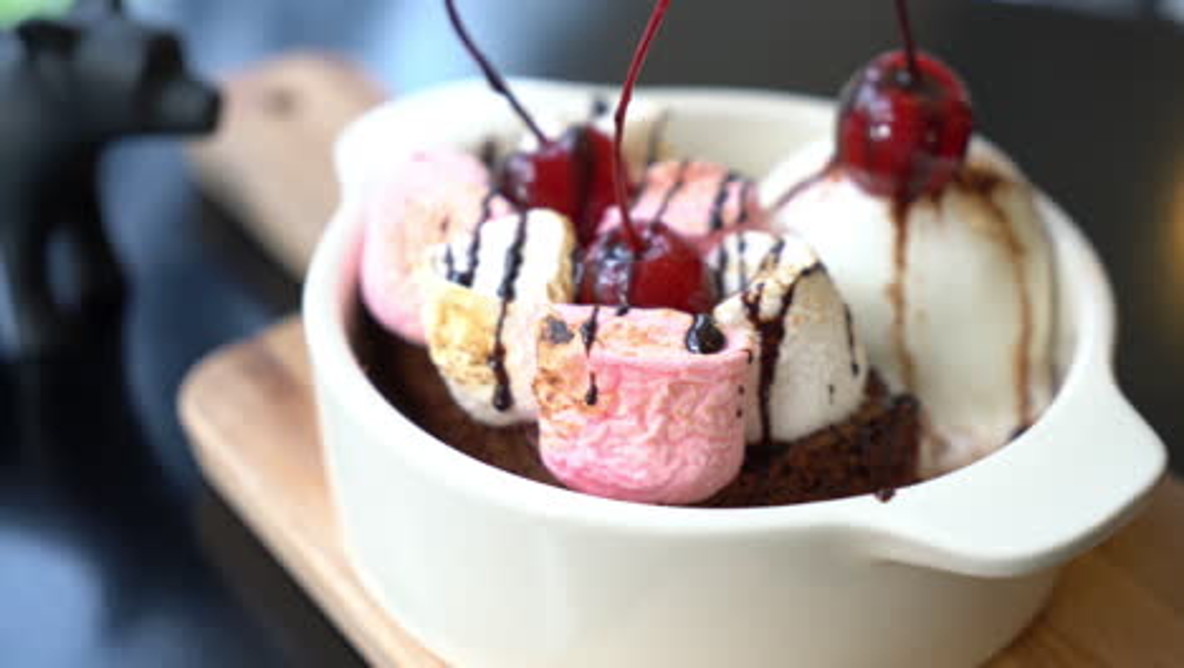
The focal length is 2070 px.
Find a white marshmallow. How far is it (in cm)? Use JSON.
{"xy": [484, 307], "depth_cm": 28.4}
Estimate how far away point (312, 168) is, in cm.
41.8
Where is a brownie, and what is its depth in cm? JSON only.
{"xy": [765, 466], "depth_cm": 29.4}
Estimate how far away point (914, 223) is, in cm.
31.3
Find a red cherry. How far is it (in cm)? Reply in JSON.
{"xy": [904, 125], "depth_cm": 30.5}
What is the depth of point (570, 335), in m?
0.271
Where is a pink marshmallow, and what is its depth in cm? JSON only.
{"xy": [638, 406], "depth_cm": 27.1}
